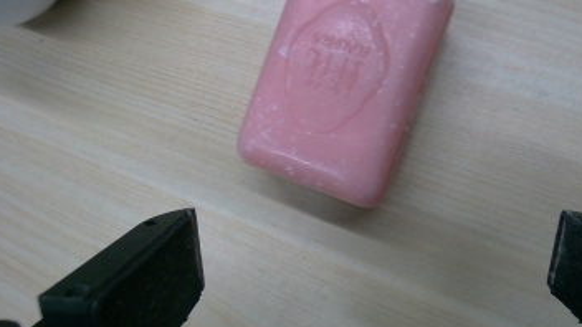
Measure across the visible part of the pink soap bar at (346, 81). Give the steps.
Real size: about 5.2 cm
Opposite edges: (269, 53), (415, 107)
Apparent size = sqrt((415 - 269)^2 + (107 - 53)^2) = 156 px
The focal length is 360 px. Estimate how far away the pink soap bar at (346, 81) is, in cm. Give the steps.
Distance from the camera = focal length * real size / apparent size = 360 * 5.2 / 156 = 12.0 cm
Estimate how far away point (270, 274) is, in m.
0.150
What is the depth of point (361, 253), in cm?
14.3
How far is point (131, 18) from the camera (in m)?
0.167
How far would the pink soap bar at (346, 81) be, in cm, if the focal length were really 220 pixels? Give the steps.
Distance from the camera = focal length * real size / apparent size = 220 * 5.2 / 156 = 7.3 cm
